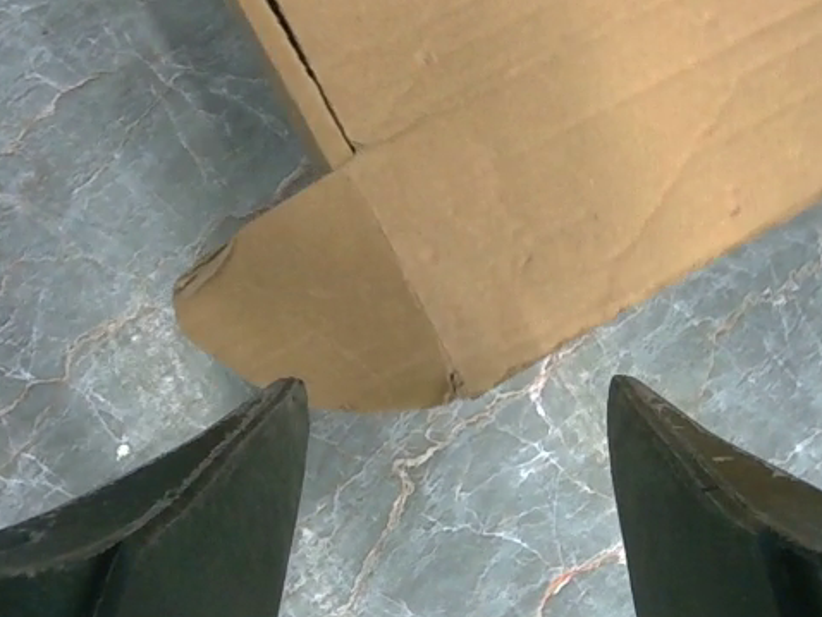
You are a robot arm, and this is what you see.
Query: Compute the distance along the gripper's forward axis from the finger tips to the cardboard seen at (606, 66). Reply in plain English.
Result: Estimated 65mm.
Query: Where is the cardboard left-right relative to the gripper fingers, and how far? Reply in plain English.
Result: For the cardboard: 34mm to the right.
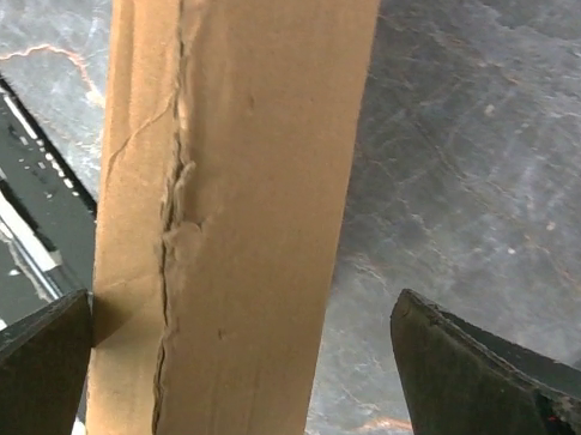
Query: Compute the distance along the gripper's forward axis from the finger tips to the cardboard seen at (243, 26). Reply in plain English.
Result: Estimated 28mm.
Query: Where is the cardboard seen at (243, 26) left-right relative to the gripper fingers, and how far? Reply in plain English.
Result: For the cardboard seen at (243, 26): 1mm to the right.
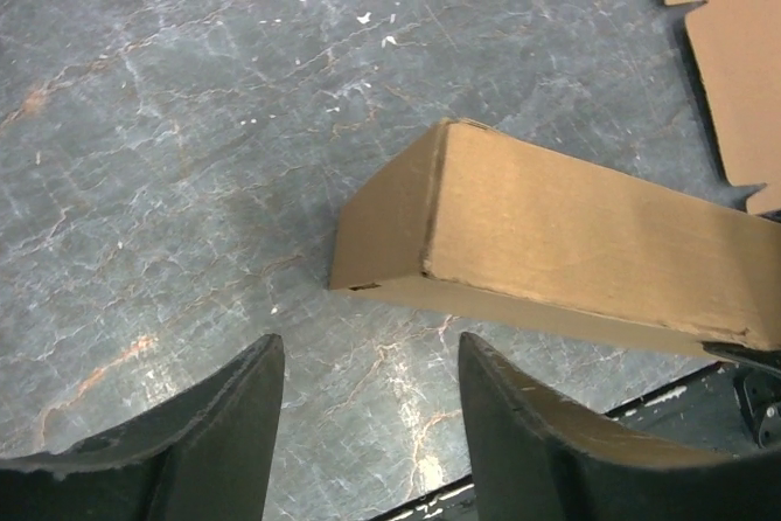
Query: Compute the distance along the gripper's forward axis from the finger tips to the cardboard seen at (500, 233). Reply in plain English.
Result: Estimated 49mm.
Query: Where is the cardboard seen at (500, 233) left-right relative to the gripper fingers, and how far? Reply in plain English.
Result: For the cardboard seen at (500, 233): 47mm to the right.
